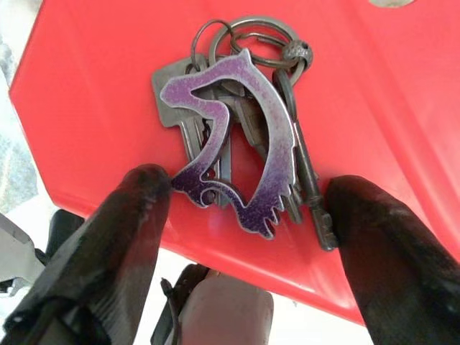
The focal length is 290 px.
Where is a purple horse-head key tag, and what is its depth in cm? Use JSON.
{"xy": [256, 213], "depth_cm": 9.0}
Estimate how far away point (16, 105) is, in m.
0.12
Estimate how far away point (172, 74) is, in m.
0.11
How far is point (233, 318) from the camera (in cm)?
21.0
